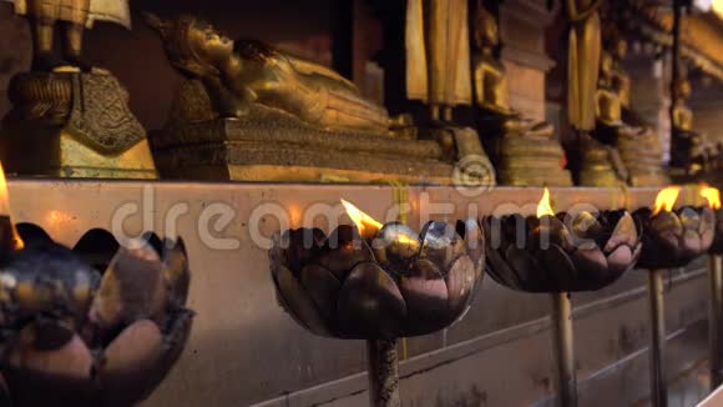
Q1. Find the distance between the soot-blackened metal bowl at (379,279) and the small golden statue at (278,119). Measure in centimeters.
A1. My estimate is 73.6 centimeters.

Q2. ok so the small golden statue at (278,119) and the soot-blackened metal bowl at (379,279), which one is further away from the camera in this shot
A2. The small golden statue is the more distant one.

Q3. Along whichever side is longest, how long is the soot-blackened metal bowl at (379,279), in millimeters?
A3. I'd guess 215 millimeters.

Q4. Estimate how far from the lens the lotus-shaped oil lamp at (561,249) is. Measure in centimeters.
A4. Roughly 141.7 centimeters.

